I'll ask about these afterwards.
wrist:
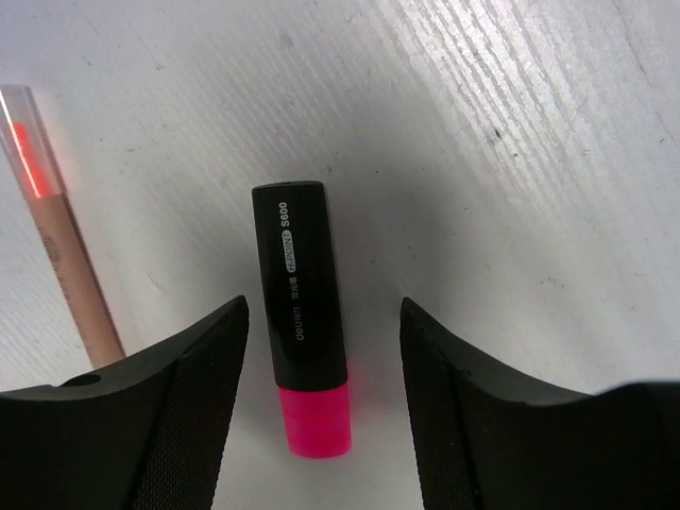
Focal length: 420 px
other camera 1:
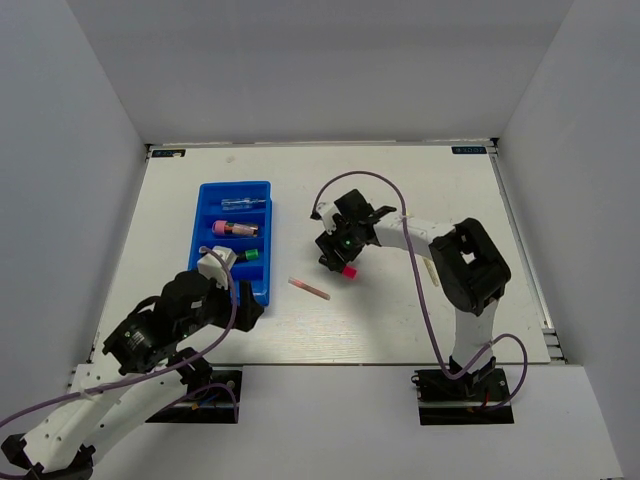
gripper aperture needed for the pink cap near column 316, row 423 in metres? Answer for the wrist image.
~0.025 meters
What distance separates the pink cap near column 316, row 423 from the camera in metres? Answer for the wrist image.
~0.153 meters
